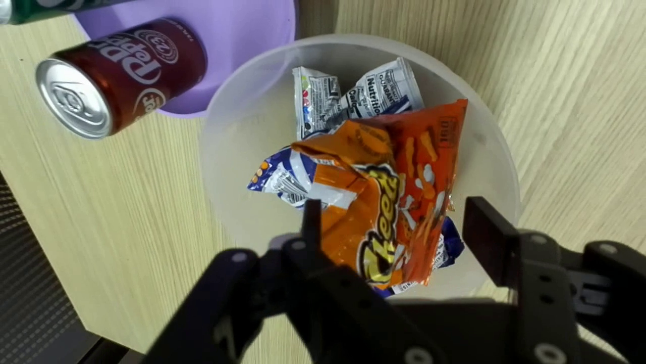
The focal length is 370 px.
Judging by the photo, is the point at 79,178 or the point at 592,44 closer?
the point at 592,44

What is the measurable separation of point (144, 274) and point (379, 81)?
1.569ft

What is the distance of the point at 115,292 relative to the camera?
24.13 inches

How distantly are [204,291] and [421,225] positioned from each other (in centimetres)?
12.6

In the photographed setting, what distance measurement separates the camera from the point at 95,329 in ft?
2.411

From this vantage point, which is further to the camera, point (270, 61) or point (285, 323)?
point (285, 323)

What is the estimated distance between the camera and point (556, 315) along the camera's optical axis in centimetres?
7.8

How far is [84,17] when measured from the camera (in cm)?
29.5

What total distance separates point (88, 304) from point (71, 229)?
21.4 cm

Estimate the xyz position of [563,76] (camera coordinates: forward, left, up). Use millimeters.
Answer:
(231, -149, 63)

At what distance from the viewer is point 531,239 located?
116 mm

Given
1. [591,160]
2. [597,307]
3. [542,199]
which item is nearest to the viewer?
[597,307]

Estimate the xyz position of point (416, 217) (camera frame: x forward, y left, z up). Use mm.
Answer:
(192, -47, -21)

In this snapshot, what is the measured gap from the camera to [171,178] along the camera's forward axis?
16.01 inches

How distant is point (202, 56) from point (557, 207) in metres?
0.299

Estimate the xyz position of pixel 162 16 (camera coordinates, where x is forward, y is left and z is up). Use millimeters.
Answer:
(296, 132, 129)

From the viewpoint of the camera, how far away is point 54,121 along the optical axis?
1.373ft

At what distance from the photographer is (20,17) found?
8.27 inches

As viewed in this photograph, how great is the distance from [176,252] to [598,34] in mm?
483

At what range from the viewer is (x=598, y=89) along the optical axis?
229 mm

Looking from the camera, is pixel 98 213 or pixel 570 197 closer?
pixel 570 197

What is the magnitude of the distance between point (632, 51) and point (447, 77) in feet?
0.419

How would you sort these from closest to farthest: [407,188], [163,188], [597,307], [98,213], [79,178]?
[597,307] → [407,188] → [163,188] → [79,178] → [98,213]
